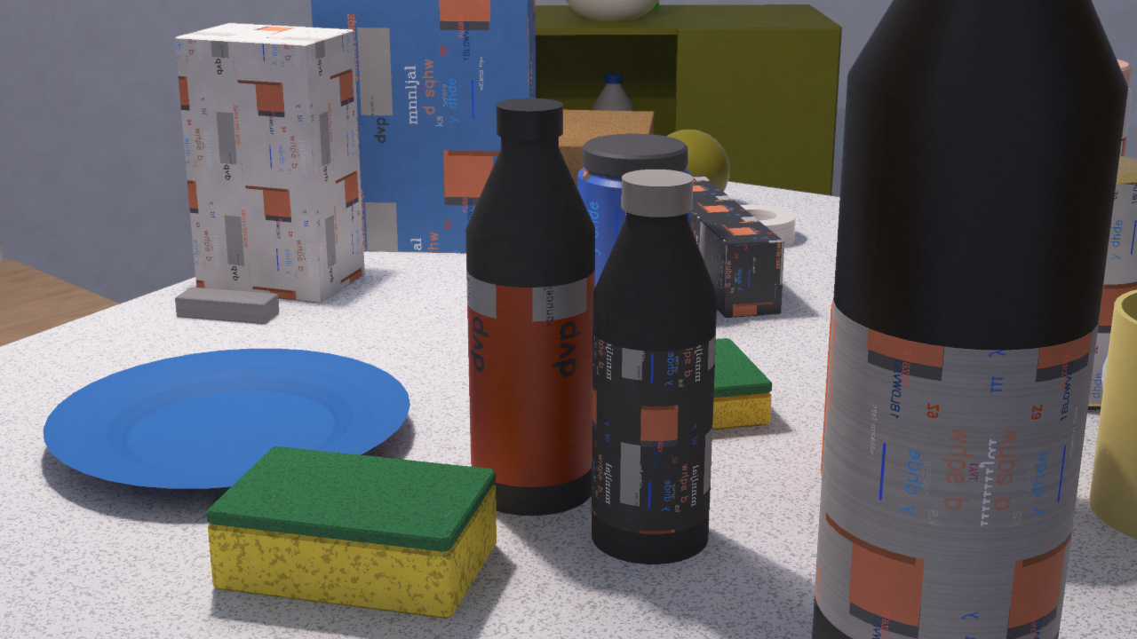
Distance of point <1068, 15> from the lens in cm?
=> 44.8 cm
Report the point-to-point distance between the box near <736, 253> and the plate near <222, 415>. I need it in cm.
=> 34.4 cm
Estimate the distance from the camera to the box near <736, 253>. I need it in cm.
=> 94.9 cm
